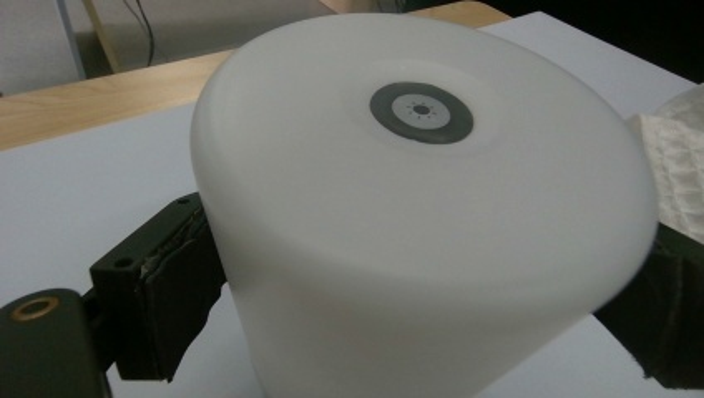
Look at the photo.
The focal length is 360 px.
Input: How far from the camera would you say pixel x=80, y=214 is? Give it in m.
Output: 0.186
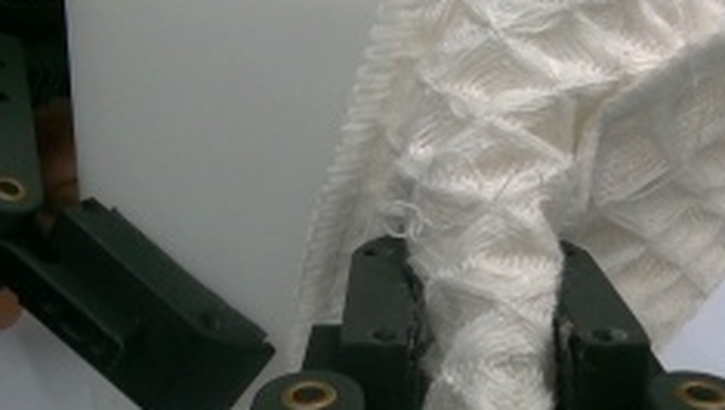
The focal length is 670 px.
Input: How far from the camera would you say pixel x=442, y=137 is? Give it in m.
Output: 0.101
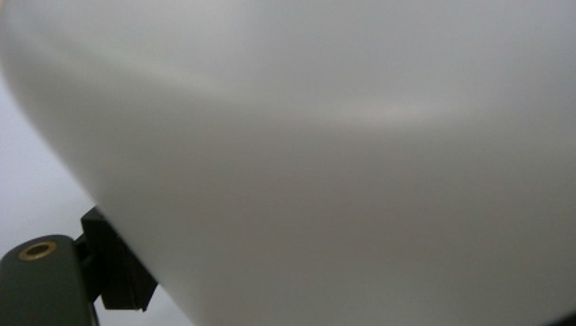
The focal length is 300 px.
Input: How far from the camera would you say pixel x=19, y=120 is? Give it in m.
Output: 0.202
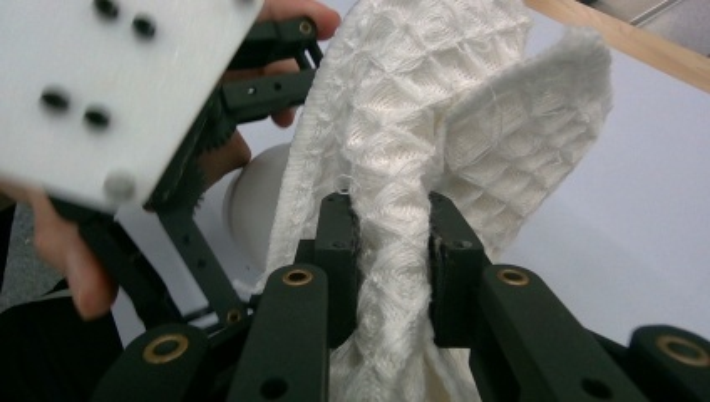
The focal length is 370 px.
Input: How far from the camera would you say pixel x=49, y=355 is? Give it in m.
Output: 0.233
